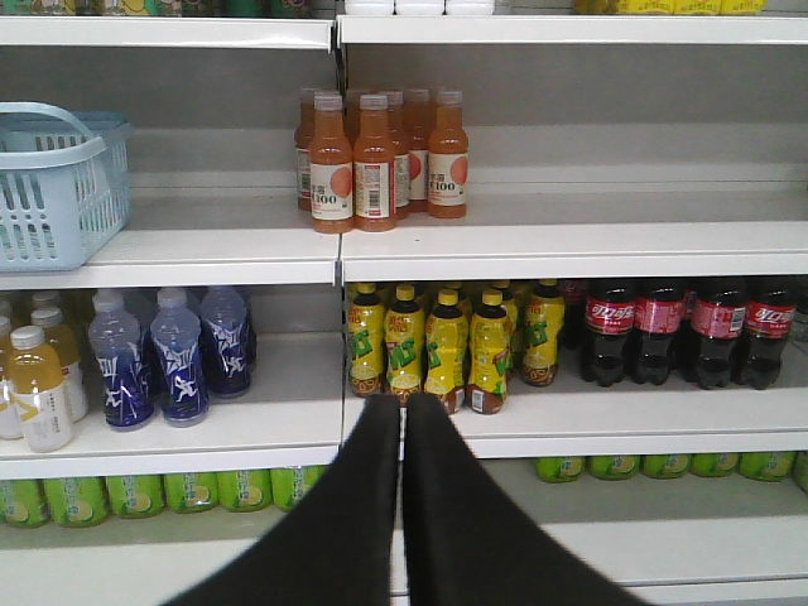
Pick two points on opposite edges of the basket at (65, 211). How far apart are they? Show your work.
Actual size ≈ 19.1 cm
Edges: (65, 111), (65, 269)
Size in pixels = 269 − 111 = 158 px
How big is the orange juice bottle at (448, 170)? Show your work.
Actual size ≈ 19.5 cm
Edges: (447, 217), (450, 91)
Size in pixels = √((450 − 447)² + (217 − 91)²) = 126 px
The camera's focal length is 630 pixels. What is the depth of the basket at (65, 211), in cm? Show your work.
Distance = focal length × actual size / size in pixels = 630 × 19.1 / 158 = 76.2 cm
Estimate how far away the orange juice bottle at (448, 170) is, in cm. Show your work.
Distance = focal length × actual size / size in pixels = 630 × 19.5 / 126 = 97.5 cm
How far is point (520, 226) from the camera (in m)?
0.979
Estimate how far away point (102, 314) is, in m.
0.922
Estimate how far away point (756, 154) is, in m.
1.179
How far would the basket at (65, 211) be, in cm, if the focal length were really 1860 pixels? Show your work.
Distance = focal length × actual size / size in pixels = 1860 × 19.1 / 158 = 224.8 cm
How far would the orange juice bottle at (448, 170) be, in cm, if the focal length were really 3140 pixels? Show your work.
Distance = focal length × actual size / size in pixels = 3140 × 19.5 / 126 = 486.0 cm
